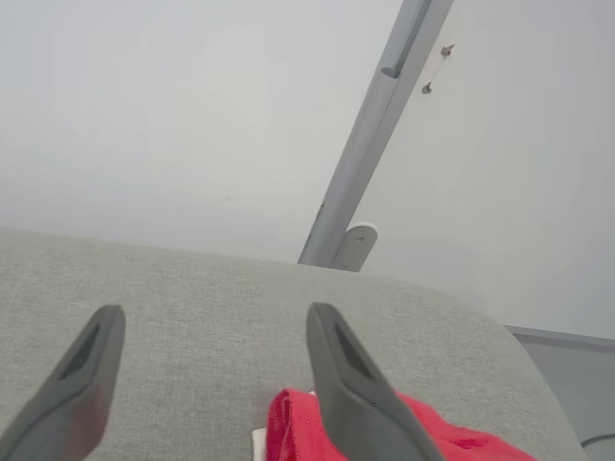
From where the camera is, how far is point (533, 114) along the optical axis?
23.13 inches

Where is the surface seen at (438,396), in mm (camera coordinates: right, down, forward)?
(84, 109, 315)

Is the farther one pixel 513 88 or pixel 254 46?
pixel 513 88

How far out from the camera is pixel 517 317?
86.0cm

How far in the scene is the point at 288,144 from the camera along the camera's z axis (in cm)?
47.7

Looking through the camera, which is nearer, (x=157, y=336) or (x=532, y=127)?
(x=157, y=336)

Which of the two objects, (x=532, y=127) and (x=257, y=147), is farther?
(x=532, y=127)

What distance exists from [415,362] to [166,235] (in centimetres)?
31.6

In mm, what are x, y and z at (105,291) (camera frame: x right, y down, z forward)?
(-136, 42, 284)

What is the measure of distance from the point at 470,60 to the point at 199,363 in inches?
17.04

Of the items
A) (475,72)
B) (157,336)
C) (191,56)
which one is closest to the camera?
(157,336)

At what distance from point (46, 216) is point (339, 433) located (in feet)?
1.59

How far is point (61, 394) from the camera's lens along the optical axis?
0.230ft

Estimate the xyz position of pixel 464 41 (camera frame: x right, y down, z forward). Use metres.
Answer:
(0.157, -0.194, 0.504)

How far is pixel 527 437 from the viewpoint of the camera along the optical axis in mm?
314

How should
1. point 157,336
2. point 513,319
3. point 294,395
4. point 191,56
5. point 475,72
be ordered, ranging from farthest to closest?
point 513,319
point 475,72
point 191,56
point 157,336
point 294,395

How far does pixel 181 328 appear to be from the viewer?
11.02 inches

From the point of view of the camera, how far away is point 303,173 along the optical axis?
50.5 centimetres

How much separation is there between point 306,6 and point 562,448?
37.6 centimetres

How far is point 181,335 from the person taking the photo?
0.28m

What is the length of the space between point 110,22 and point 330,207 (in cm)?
32.0

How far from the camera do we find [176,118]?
0.43 m

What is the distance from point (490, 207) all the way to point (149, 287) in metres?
0.52
